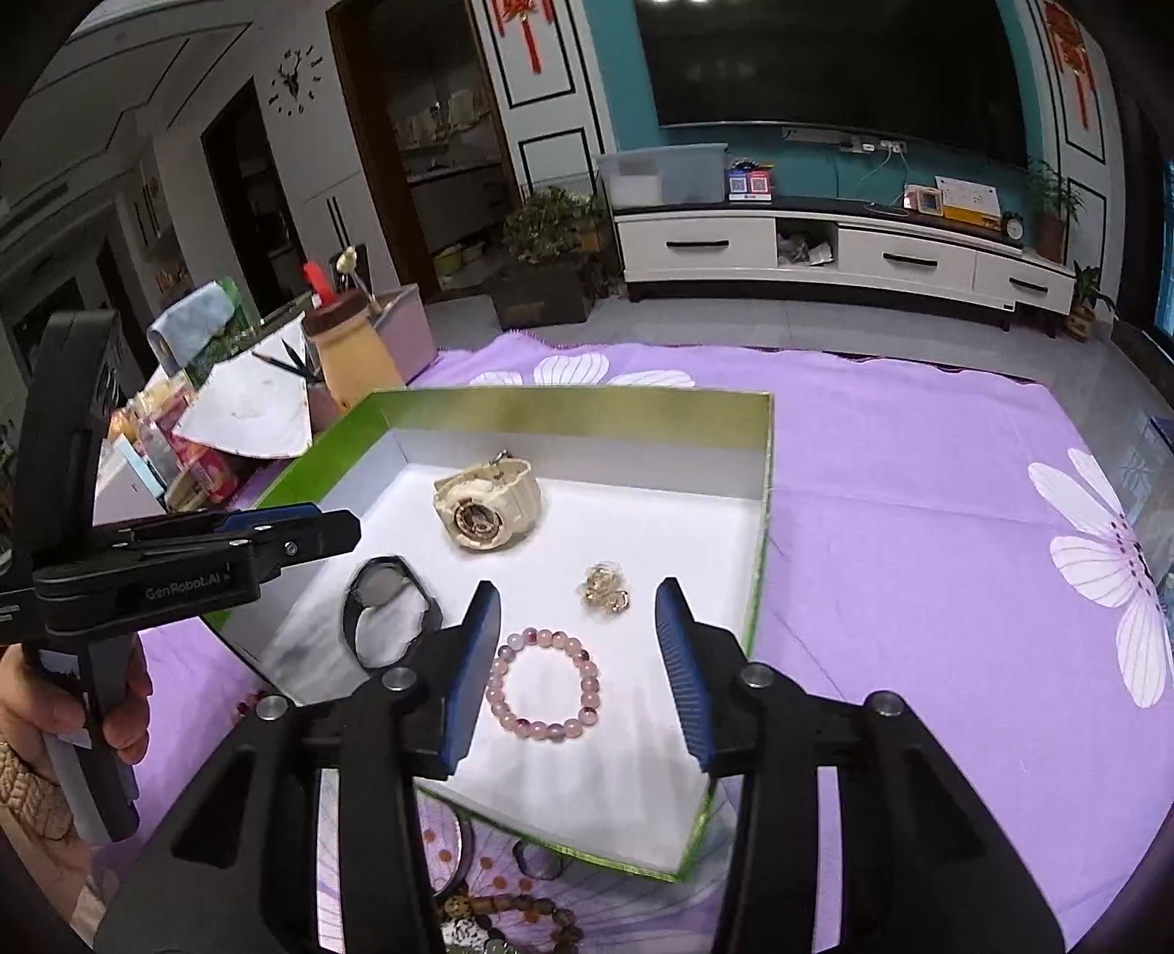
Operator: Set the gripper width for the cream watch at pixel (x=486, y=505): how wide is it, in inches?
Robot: 2.3 inches
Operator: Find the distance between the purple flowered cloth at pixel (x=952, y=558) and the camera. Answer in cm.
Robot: 18.5 centimetres
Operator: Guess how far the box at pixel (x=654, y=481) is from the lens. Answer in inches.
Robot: 10.5 inches
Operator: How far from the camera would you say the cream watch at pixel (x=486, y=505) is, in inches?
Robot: 9.5 inches
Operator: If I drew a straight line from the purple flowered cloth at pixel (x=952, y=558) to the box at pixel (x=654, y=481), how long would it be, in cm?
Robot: 18.7 centimetres
